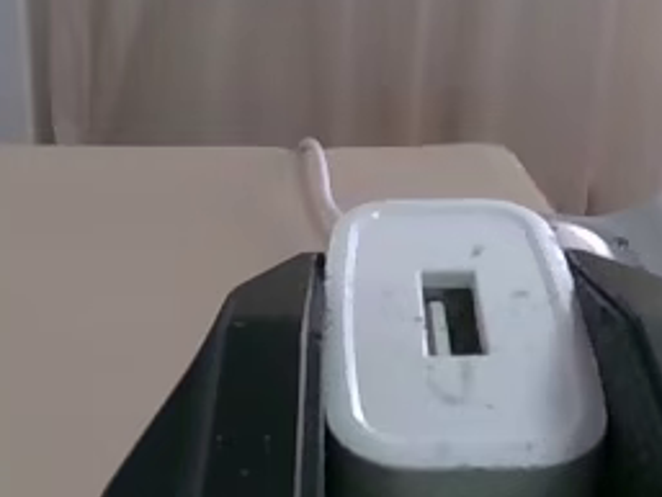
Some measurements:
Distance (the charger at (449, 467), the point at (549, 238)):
30 mm
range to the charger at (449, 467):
73 mm
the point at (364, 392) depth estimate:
78 mm
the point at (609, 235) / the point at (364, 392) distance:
269 mm
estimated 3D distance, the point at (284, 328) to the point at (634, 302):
29 mm
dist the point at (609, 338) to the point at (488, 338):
10 mm
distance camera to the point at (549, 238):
95 mm
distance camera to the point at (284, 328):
81 mm
